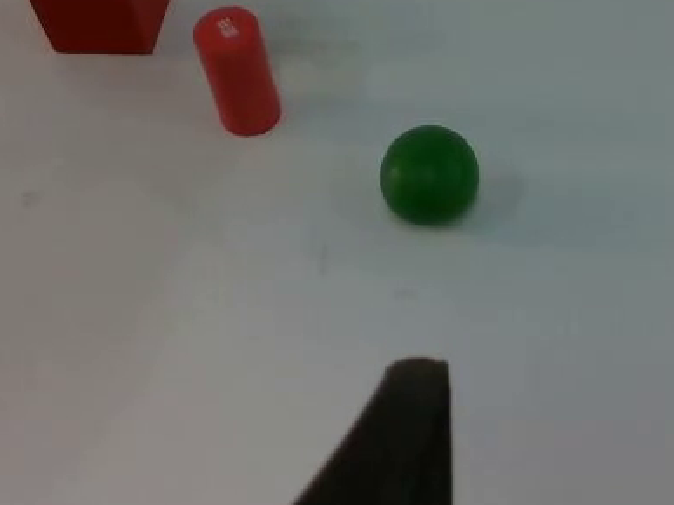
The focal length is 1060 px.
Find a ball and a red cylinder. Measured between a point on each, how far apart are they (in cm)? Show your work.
Ball: pixel (431, 166), depth ≈ 45.7 cm
Red cylinder: pixel (229, 35), depth ≈ 46.8 cm
Difference across the image ≈ 10.6 cm
Depth difference = 46.8 - 45.7 = 1.1 cm
Total distance = √(difference across the image² + depth difference²) = √(10.6² + 1.1²) = 10.7 cm
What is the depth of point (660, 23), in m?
0.56
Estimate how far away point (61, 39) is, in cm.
53.8
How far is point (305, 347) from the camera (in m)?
0.44
